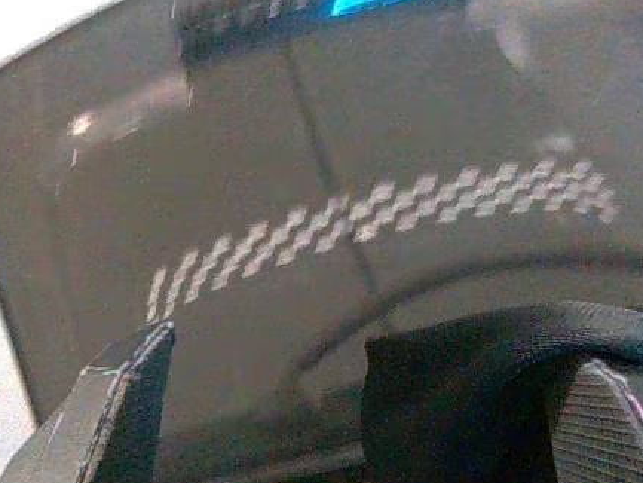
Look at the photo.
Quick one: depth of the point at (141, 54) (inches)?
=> 12.7 inches
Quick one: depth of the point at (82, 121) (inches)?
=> 12.7 inches
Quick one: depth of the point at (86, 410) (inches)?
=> 3.0 inches
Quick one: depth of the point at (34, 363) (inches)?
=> 12.6 inches
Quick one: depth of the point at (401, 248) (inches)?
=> 13.0 inches
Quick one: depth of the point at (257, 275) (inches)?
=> 12.8 inches
